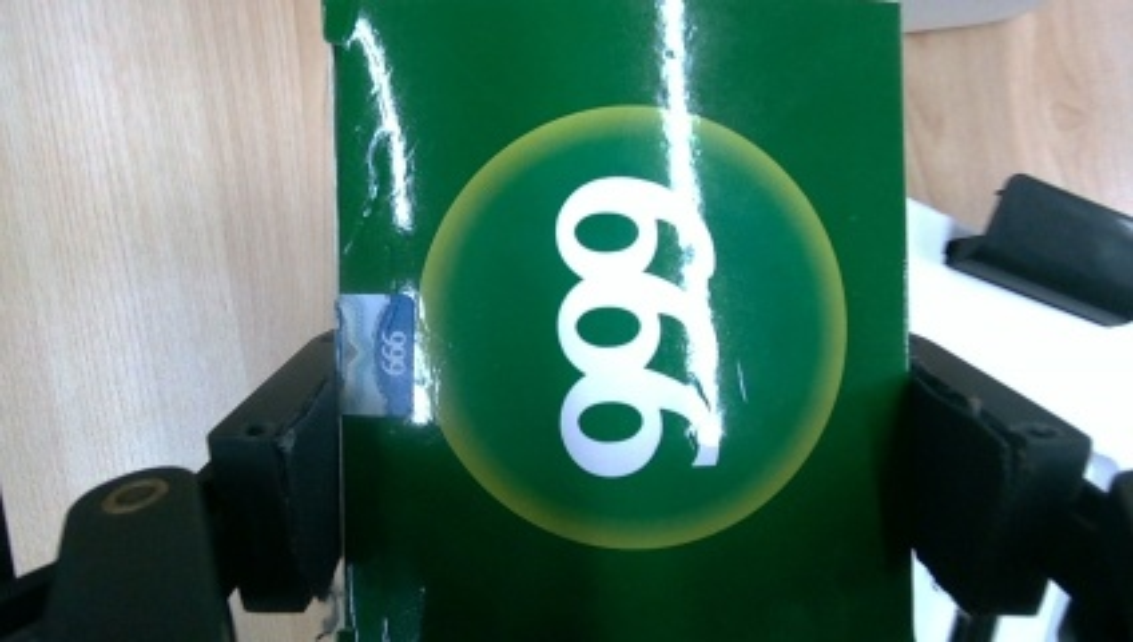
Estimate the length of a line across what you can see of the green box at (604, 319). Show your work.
Physical size ≈ 7.7 cm
Edges: (340, 325), (904, 314)
Apparent size = √((904 − 340)² + (325 − 314)²) = 564 px
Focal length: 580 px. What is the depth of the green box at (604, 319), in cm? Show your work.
Depth = focal length × physical size ÷ apparent size = 580 × 7.7 ÷ 564 = 7.9 cm
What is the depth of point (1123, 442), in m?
0.234
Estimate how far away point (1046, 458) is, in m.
0.063
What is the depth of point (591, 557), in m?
0.078
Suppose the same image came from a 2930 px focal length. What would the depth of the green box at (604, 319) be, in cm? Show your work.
Depth = focal length × physical size ÷ apparent size = 2930 × 7.7 ÷ 564 = 40.0 cm
